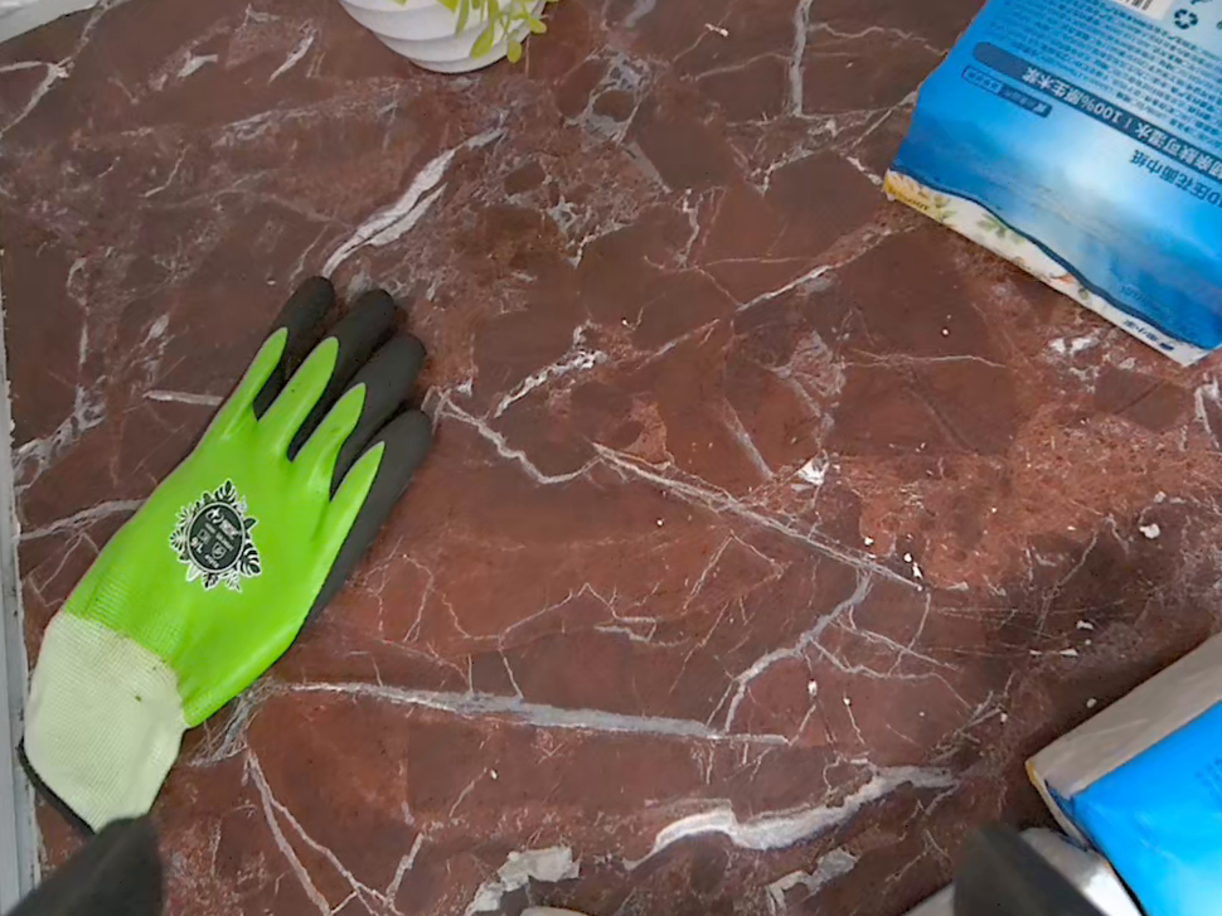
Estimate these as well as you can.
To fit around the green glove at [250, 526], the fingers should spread 9 cm.
